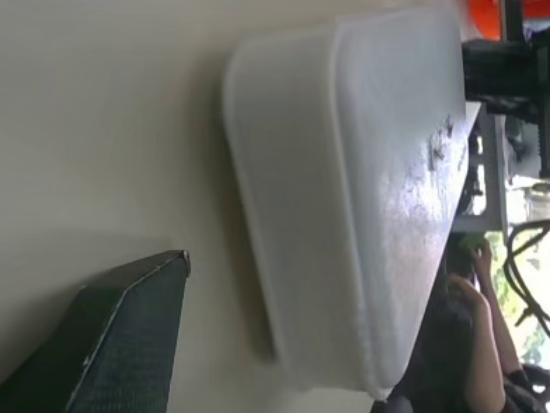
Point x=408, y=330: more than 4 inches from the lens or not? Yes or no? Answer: yes
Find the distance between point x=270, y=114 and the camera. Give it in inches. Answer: It's about 4.0 inches away.
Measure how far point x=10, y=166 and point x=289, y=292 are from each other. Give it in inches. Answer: 2.4 inches or so.
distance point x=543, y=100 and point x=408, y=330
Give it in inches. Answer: Close to 9.0 inches.
